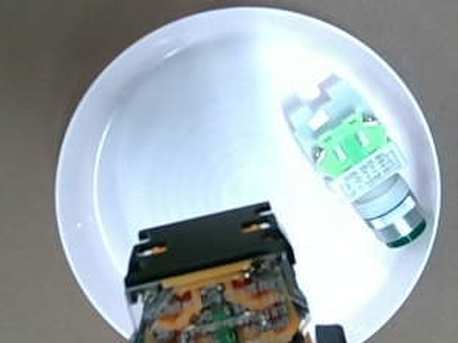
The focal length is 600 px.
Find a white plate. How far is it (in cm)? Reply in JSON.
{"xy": [177, 135], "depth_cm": 29.5}
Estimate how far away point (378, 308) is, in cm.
30.5
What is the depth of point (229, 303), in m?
0.129
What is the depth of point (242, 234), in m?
0.142
